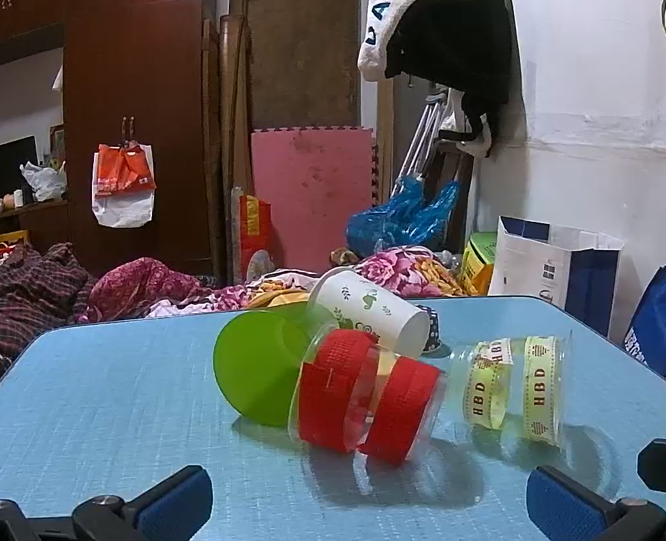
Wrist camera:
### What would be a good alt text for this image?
Cups and rolls of ribbon on a tabletop in front of a robotic gripper.

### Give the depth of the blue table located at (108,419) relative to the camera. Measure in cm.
30.9 centimeters

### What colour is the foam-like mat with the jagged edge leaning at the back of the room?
Pinkish red

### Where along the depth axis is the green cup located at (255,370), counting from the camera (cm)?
30.6 centimeters

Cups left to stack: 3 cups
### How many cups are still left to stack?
3 cups

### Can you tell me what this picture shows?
Several cups and clear containers holding ribbon lie on a table in a cluttered room, with parts of a gripper visible at the bottom edge.

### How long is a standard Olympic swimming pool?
A standard Olympic swimming pool is 50 metres long.

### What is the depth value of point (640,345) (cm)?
68.3 centimeters

